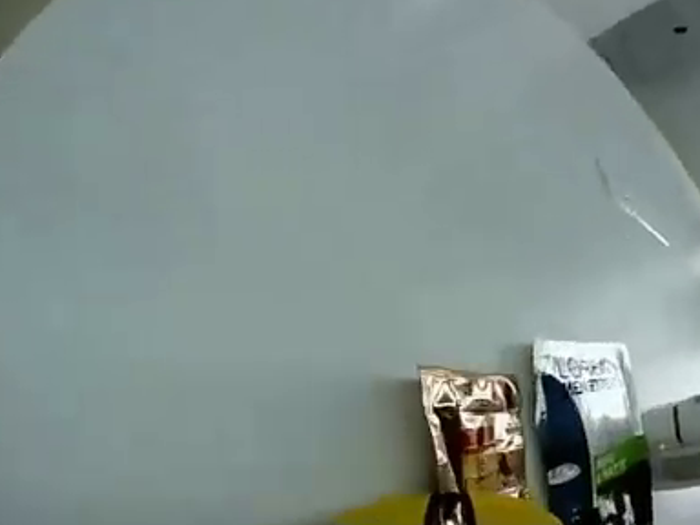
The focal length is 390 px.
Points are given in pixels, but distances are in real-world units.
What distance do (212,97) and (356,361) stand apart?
100mm

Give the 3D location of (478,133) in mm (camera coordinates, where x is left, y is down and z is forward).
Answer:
(-66, -72, 195)

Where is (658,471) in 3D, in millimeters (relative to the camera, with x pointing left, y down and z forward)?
(-181, 125, 150)

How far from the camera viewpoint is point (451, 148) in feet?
0.57

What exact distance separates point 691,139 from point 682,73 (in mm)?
548

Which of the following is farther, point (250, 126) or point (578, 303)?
point (578, 303)

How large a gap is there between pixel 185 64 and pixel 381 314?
0.12m

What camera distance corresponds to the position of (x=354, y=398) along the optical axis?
10.3cm

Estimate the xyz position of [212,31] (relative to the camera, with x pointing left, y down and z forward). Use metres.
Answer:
(0.062, -0.094, 0.131)

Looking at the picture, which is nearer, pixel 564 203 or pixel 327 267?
pixel 327 267

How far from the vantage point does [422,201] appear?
14.9 cm

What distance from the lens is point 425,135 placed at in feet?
0.55

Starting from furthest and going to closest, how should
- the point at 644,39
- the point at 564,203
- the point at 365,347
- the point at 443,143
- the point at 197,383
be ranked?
the point at 644,39, the point at 564,203, the point at 443,143, the point at 365,347, the point at 197,383

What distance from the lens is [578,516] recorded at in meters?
0.12

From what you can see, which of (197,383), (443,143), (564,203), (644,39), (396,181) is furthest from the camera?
(644,39)

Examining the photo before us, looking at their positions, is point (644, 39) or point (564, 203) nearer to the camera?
point (564, 203)

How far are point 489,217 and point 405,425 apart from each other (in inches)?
4.13

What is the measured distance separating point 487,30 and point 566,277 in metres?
0.25

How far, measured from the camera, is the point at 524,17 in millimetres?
407

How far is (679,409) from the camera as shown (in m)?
0.15

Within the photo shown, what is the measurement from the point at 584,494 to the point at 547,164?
20.5 cm

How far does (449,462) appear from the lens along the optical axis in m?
0.10

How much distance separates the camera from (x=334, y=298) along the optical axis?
11.3cm
